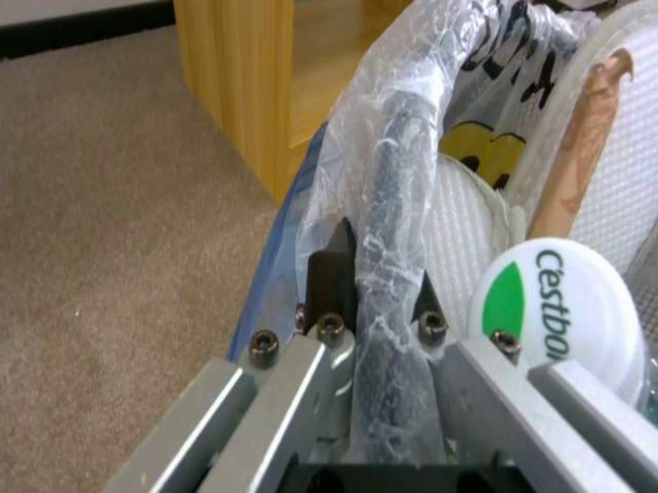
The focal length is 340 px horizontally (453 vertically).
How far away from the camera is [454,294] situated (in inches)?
5.12

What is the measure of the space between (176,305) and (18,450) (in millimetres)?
191

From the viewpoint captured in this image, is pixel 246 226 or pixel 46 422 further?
pixel 246 226

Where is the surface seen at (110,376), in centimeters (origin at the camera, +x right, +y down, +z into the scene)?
(-26.6, 12.0, 40.0)

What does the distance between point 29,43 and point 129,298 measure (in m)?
0.62

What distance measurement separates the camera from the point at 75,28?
2.544ft

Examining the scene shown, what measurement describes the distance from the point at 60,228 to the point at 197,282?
22.8cm

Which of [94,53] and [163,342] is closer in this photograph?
[163,342]

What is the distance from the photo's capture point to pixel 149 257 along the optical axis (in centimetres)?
49.8

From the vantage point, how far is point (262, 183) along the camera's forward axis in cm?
61.3

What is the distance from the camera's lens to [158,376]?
0.41 meters

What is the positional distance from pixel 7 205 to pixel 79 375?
0.29 m

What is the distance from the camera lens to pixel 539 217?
140 millimetres

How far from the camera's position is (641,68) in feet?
0.43

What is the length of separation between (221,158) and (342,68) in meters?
0.28

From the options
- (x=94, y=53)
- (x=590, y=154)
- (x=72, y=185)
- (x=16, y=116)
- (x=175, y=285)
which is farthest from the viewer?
(x=94, y=53)

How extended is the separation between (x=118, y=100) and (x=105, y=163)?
167 mm

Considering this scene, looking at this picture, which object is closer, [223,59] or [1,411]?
[1,411]

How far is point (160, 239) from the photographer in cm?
51.9

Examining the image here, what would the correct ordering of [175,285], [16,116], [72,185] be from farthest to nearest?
[16,116], [72,185], [175,285]

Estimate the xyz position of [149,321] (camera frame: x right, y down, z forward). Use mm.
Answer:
(-241, 76, 443)

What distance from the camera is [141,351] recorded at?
421mm

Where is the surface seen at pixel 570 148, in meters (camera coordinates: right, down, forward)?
(0.098, -0.030, 0.134)
